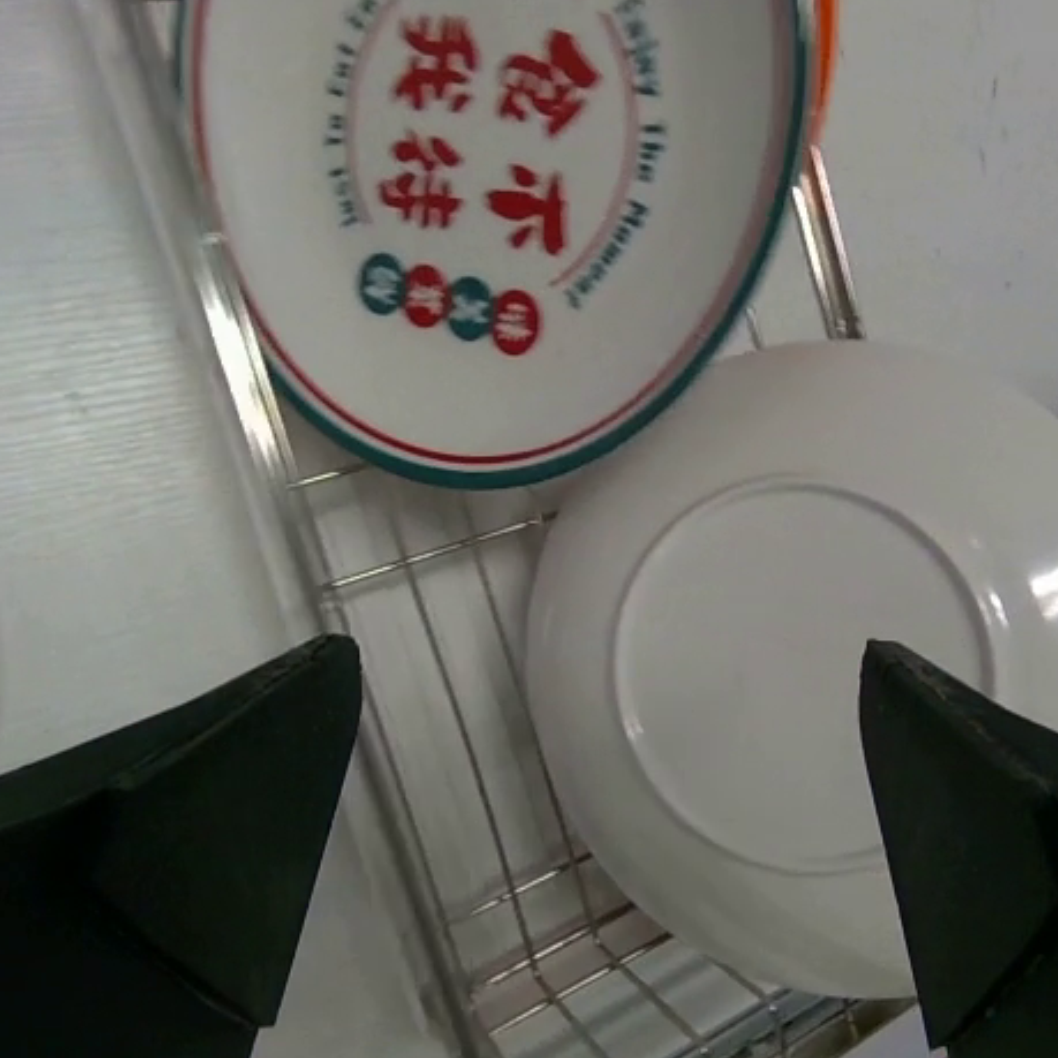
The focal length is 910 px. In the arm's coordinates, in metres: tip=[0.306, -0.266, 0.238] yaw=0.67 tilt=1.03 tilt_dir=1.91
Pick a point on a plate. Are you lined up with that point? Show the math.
Plate: at (835, 496)
Spot straight below the gripper: (350, 633)
Offset right in the image: about 0.105 m
Offset up in the image: about 0.041 m
Image right, in the arm's axes = (cos(yaw), sin(yaw)) = (cos(0.67), sin(0.67)) = (0.784, 0.621)
Image up, in the arm's axes = (-sin(yaw), cos(yaw)) = (-0.621, 0.784)
Move = offset right * image right + offset up * image up = 0.105 * (0.784, 0.621) + 0.041 * (-0.621, 0.784) = (0.057, 0.097) m
Goal = tip + move = (0.306, -0.266) + (0.057, 0.097) = (0.363, -0.169) m
Length of the move = sqrt(0.057^2 + 0.097^2) = 0.113 m
Lined up (within 0.02 m)? 0.113 >= 0.02, so no
